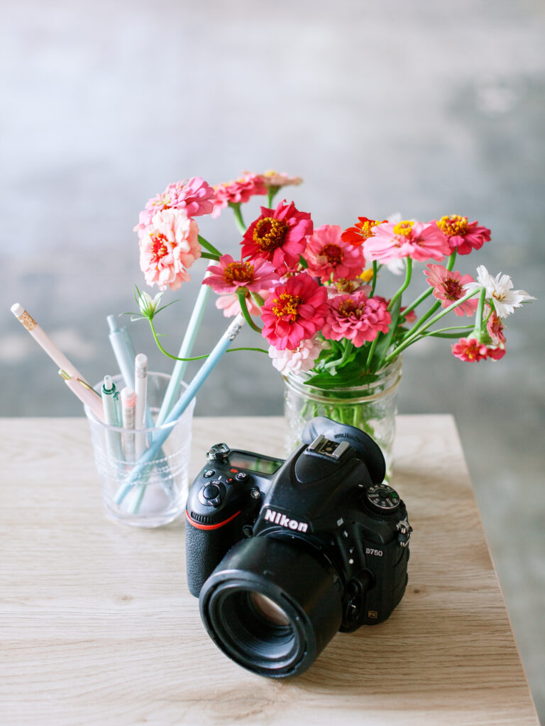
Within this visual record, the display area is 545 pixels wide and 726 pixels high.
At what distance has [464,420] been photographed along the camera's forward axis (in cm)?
149

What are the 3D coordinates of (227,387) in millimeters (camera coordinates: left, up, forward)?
(98, -53, 1559)

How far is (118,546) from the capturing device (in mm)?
689

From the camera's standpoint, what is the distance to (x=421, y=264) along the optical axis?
1.38m

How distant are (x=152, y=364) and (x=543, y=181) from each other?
3.24ft

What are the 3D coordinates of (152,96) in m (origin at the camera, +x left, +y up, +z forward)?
(0.26, 0.59, 1.57)

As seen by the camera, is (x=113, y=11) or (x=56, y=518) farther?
(x=113, y=11)

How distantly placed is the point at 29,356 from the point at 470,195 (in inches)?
41.9

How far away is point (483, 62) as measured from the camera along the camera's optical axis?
1.63 meters

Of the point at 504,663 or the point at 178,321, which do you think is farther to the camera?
the point at 178,321

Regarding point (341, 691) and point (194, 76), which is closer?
point (341, 691)

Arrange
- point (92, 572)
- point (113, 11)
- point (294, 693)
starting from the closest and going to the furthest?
point (294, 693) < point (92, 572) < point (113, 11)

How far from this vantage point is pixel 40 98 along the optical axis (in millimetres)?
1580

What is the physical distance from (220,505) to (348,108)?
1257 millimetres

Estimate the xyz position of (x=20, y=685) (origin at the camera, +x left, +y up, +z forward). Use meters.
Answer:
(0.20, -0.25, 0.55)

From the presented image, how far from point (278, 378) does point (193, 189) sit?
103 cm

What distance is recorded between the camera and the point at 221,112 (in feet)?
5.18

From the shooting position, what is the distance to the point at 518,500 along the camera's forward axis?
53.6 inches

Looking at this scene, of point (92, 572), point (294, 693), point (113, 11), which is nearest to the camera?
point (294, 693)

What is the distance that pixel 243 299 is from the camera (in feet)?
1.88

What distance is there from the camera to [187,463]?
28.7 inches

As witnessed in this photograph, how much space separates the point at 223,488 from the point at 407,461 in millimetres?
293

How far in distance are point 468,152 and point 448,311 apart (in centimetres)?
119
